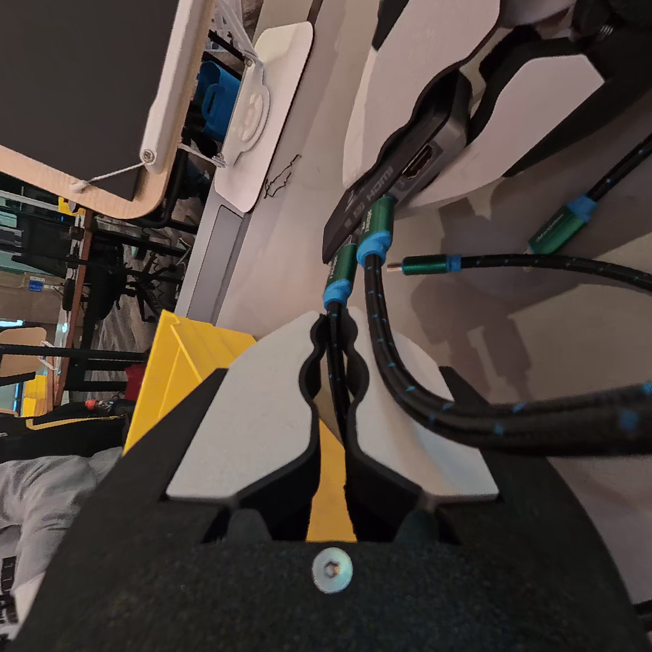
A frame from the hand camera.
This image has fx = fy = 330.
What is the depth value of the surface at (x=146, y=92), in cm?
approx. 33 cm
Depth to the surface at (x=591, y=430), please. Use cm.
approx. 4 cm
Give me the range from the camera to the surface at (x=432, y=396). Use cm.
approx. 7 cm
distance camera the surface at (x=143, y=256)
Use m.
approx. 3.64 m
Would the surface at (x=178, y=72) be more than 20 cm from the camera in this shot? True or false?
true
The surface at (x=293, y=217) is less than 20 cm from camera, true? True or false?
false
